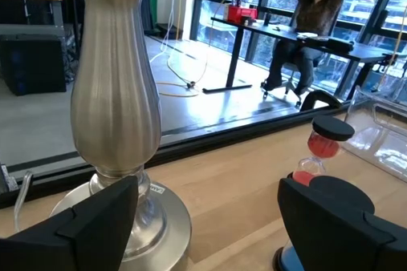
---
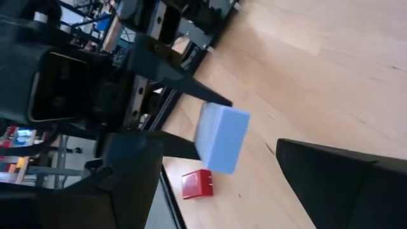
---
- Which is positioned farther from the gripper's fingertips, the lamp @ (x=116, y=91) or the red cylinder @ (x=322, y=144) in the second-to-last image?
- The red cylinder
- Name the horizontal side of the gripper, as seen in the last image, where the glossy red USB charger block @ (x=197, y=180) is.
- Left
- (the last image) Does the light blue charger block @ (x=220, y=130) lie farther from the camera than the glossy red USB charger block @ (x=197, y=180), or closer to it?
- Closer
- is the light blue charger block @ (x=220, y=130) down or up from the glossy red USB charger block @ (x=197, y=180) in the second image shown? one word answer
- Up
